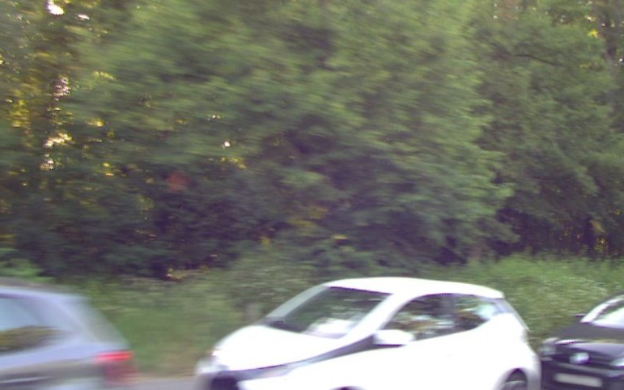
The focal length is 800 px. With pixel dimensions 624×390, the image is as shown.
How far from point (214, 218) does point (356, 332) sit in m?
14.3

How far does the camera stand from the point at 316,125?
1140cm

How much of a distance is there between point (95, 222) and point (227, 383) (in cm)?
1385

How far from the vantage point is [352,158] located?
12271 mm

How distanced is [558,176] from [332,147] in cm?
1301

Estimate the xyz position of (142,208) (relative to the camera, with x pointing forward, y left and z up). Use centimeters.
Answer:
(2015, 423, -34)

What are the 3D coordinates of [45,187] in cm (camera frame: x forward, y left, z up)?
(2065, 676, 17)

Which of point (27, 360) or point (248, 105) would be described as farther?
point (248, 105)

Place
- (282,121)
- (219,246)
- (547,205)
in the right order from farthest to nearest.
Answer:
(547,205), (219,246), (282,121)

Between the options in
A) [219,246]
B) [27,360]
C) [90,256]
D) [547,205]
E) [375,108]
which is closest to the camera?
[27,360]

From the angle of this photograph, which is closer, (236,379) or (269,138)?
(236,379)

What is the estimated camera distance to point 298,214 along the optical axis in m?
12.7

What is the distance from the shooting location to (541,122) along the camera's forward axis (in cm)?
1991

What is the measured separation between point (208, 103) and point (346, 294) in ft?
17.2

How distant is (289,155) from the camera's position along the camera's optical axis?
13730 millimetres

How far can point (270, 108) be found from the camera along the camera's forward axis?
12116mm

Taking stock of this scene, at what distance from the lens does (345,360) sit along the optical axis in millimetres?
6726

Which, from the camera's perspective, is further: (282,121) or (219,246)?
(219,246)

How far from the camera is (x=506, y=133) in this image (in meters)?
20.4

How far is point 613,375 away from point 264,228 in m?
15.4

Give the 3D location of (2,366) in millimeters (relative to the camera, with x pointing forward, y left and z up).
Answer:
(4749, 1844, -988)

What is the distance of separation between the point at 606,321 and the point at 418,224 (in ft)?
15.1

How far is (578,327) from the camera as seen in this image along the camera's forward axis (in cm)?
1013
